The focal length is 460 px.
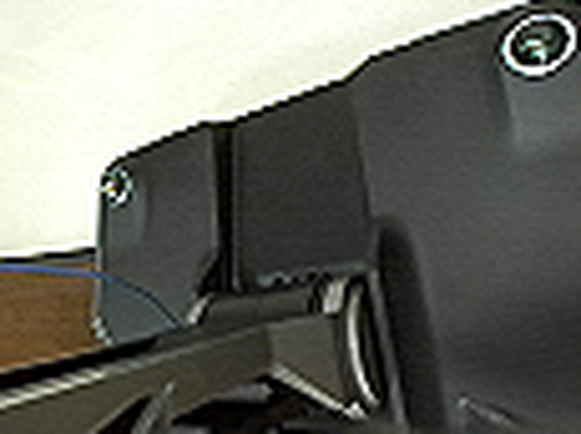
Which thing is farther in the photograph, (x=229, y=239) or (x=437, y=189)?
(x=229, y=239)

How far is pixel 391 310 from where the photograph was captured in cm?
44.1

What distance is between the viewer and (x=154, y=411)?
0.15m

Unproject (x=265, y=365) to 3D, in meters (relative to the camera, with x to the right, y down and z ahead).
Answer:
(-0.018, 0.102, 0.313)

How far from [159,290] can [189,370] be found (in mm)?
371

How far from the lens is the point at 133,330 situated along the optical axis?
60.5 centimetres

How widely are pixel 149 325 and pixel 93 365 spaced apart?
0.38 m

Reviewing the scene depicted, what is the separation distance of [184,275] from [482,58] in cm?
40.7

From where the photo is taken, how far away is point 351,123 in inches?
21.37

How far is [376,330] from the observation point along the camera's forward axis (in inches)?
16.06

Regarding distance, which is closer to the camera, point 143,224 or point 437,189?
point 437,189

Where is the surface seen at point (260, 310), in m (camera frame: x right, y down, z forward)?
(-0.028, 0.085, 0.413)

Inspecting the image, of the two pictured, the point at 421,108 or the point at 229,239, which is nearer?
the point at 421,108

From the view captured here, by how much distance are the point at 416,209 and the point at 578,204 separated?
0.13 metres

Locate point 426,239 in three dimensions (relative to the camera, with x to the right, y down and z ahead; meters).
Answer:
(0.126, 0.021, 0.443)

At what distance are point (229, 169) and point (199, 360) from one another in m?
0.39

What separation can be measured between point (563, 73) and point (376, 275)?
0.24 meters

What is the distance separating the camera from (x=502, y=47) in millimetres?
437

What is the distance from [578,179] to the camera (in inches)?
15.97

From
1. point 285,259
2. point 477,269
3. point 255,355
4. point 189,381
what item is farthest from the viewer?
point 285,259

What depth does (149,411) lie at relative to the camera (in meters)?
0.15

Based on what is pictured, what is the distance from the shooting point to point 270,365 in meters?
0.32

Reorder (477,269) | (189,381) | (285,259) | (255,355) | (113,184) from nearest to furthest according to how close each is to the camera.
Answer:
(189,381) < (255,355) < (477,269) < (285,259) < (113,184)
